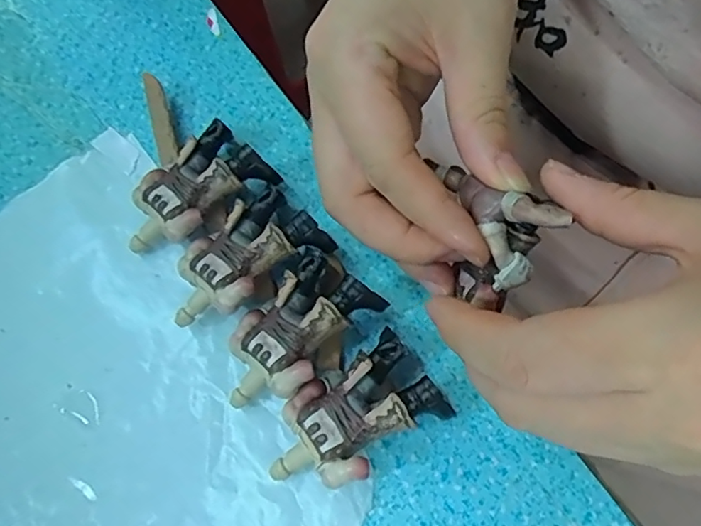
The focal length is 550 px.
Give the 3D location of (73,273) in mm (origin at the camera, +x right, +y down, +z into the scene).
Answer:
(-107, 4, 222)

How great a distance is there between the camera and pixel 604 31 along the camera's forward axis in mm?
215

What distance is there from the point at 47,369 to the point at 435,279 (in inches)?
5.70

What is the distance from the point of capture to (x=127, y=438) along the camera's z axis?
0.658ft

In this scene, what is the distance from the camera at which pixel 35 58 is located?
10.33 inches

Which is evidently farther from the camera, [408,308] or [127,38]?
[127,38]

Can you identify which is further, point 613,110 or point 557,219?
point 613,110

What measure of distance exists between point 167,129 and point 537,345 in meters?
0.179

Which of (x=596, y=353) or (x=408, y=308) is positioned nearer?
(x=596, y=353)

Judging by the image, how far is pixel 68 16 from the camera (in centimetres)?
27.1

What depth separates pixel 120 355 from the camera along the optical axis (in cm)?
21.2

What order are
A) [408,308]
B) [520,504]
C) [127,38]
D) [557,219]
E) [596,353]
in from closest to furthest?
[596,353] < [557,219] < [520,504] < [408,308] < [127,38]

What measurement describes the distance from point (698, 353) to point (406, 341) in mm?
104

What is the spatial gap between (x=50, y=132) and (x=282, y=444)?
0.169 metres

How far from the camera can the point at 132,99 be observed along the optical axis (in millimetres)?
254

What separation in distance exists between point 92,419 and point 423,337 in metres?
0.122

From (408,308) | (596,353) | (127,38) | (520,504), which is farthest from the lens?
(127,38)

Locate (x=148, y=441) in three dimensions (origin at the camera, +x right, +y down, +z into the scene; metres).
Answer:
(-0.071, 0.063, 0.200)

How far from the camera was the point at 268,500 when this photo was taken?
0.620 ft

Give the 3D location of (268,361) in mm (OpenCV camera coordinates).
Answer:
(-28, 33, 189)

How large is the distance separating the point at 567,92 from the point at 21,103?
241mm

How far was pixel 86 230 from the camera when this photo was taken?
9.08 inches

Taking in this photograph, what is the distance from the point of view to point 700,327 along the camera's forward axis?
0.397ft
